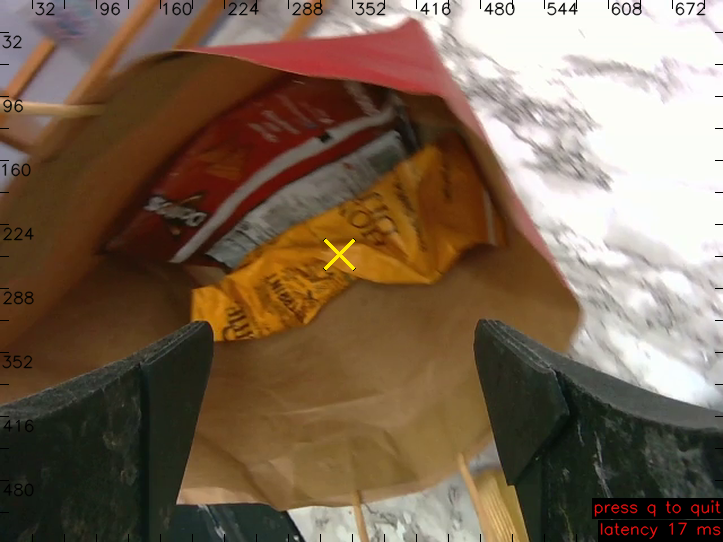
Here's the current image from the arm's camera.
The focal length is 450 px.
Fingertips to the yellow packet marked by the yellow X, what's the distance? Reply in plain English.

roughly 20.0 centimeters

